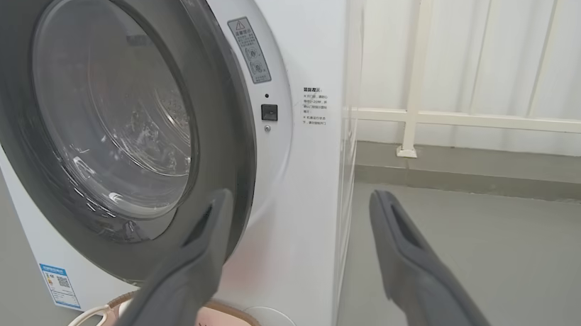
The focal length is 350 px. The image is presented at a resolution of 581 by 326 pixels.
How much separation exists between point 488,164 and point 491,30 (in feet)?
1.605

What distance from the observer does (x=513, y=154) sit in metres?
1.424

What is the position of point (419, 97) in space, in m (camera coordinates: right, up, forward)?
(0.490, 0.250, 1.333)

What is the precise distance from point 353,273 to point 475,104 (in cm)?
87.5

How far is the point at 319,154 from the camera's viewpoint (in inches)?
18.49

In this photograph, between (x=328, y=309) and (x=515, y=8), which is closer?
(x=328, y=309)

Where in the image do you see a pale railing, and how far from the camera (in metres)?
(546, 123), 1.272 metres

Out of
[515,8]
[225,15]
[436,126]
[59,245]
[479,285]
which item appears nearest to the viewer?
[225,15]

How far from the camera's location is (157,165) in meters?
0.584

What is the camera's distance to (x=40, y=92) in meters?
0.548

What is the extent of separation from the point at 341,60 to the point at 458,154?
3.923ft

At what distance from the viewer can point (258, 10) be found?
16.75 inches

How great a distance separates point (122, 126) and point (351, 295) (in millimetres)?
611

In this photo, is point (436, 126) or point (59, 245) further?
point (436, 126)

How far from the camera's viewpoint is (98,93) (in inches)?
22.23

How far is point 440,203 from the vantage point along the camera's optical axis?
1.224 meters

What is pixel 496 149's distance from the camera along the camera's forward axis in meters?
1.468

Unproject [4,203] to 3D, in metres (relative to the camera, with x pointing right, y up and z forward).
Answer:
(-1.078, -0.151, 1.284)
